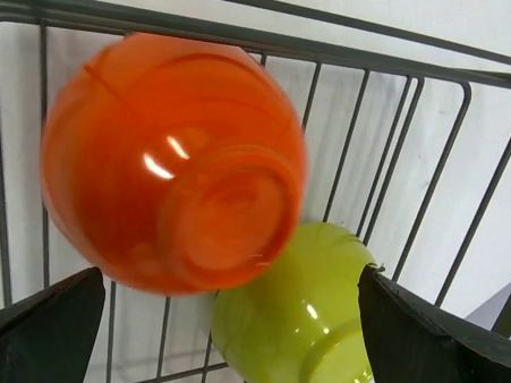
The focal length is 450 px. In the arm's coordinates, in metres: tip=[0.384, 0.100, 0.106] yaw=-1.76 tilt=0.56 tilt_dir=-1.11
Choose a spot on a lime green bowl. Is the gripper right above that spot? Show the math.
Lime green bowl: pixel (287, 328)
Where the gripper would land: (151, 175)
Offset right in the image ≈ 0.044 m
Offset up in the image ≈ -0.065 m
Image right, in the arm's axes = (cos(yaw), sin(yaw)) = (cos(-1.76), sin(-1.76)) = (-0.188, -0.982)
Image up, in the arm's axes = (-sin(yaw), cos(yaw)) = (0.982, -0.188)
Move = offset right · image right + offset up · image up = 0.044 · (-0.188, -0.982) + (-0.065) · (0.982, -0.188) = (-0.072, -0.031) m
Target = tip + move = (0.384, 0.100) + (-0.072, -0.031) = (0.312, 0.069) m
Distance to move = √((-0.072)² + (-0.031)²) = 0.078 m
Lined up (within 0.02 m)? 0.078 ≥ 0.02, so no
